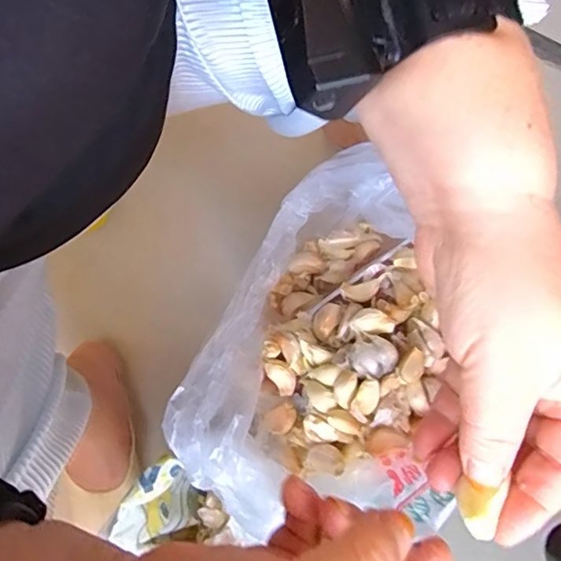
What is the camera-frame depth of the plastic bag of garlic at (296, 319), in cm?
41.1
